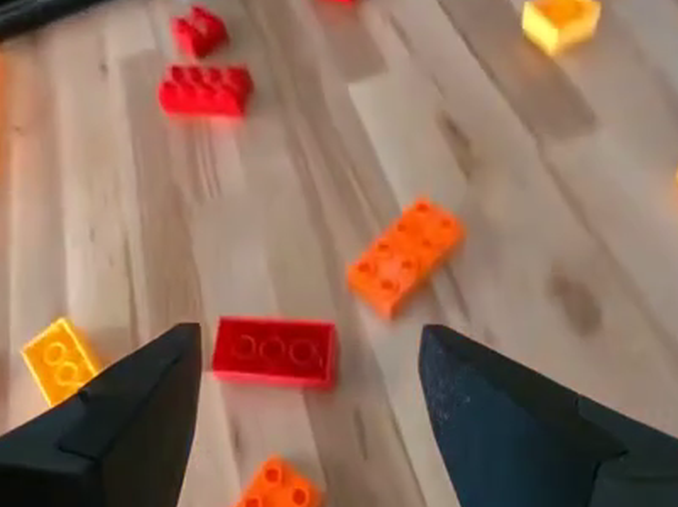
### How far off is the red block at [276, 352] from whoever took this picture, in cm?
29 cm

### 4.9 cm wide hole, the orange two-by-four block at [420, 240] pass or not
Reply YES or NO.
YES

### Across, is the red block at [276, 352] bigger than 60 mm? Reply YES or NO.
NO

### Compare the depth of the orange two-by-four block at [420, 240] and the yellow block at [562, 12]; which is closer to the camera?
The orange two-by-four block

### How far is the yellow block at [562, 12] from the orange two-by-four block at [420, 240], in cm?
19 cm

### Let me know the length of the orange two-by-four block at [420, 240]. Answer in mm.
66 mm

